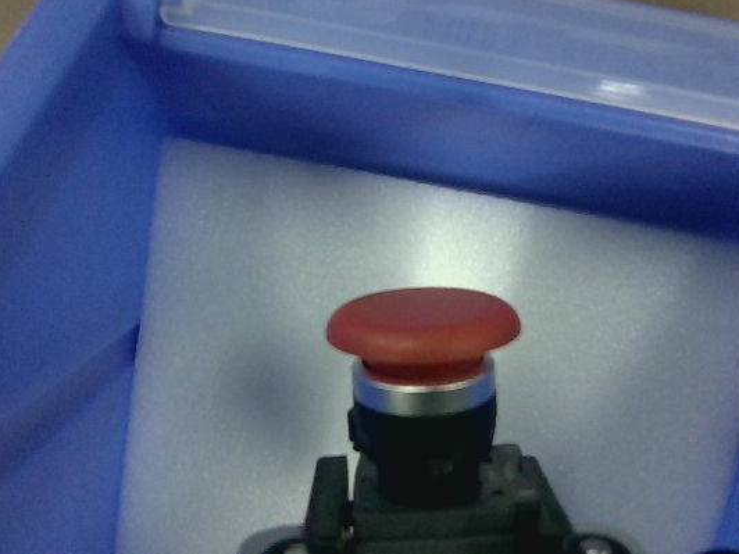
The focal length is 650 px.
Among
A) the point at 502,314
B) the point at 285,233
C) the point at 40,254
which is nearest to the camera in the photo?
the point at 40,254

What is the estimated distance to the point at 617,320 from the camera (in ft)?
0.60

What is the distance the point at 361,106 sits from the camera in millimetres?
144

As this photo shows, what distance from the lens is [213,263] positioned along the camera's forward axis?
7.11 inches

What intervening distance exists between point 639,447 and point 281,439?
106mm

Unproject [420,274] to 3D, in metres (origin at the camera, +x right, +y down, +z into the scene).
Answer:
(0.014, -0.001, 0.181)

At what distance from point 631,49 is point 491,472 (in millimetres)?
100

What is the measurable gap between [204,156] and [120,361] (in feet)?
0.20

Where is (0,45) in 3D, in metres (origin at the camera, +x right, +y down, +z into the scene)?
(-0.110, -0.069, 0.193)

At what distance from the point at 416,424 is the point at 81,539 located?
100 mm

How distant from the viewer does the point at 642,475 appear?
7.57 inches

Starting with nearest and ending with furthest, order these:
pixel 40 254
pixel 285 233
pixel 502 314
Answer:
pixel 40 254, pixel 502 314, pixel 285 233

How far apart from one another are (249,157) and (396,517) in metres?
0.10

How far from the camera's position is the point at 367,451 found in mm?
140

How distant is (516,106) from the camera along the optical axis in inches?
5.32

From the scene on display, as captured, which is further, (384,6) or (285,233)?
(285,233)

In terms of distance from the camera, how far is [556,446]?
191 mm

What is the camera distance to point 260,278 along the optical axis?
182 mm

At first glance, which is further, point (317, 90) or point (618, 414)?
point (618, 414)

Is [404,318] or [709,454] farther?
[709,454]

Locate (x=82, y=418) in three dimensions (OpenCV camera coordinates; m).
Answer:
(-0.069, 0.034, 0.157)

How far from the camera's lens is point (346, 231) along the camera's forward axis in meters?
0.18

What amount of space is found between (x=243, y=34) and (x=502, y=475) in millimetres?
109
